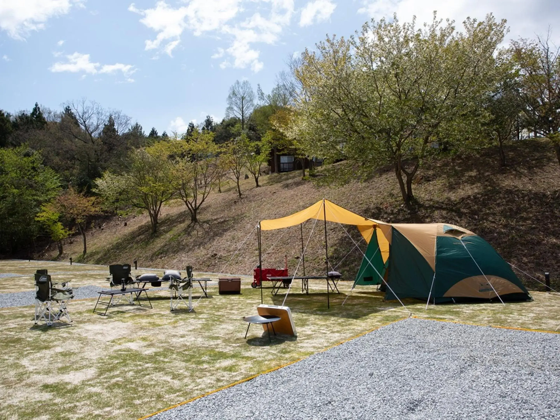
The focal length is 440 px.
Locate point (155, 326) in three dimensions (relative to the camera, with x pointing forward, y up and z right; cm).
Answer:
(799, -214, -228)

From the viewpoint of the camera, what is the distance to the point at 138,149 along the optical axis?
115 feet

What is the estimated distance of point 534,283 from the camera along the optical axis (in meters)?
12.3

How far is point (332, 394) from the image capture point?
4.41 meters

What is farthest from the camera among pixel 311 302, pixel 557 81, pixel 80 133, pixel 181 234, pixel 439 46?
pixel 80 133

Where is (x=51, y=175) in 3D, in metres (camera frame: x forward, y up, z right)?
(38.84, 3.06, -20.40)

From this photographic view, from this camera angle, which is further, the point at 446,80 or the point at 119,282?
the point at 446,80

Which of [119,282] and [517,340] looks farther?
[119,282]

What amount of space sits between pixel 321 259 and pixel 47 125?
45601 mm

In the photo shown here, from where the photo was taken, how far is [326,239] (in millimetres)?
10484

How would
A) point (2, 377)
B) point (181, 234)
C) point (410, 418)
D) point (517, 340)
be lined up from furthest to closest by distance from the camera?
point (181, 234) > point (517, 340) > point (2, 377) > point (410, 418)

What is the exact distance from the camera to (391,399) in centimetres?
425

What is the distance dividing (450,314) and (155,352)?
18.6 feet

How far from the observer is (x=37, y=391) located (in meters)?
4.71

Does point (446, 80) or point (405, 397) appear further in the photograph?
point (446, 80)

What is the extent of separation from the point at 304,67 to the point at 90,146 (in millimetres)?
30256

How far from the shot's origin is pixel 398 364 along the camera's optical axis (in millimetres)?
5352

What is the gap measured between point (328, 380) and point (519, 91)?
1786cm

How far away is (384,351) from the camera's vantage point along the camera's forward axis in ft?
19.5

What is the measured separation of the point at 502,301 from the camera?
985 cm

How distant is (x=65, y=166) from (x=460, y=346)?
1772 inches

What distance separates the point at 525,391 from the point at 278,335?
370cm

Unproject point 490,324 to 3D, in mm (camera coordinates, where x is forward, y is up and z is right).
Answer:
(7523, -1976, 3642)
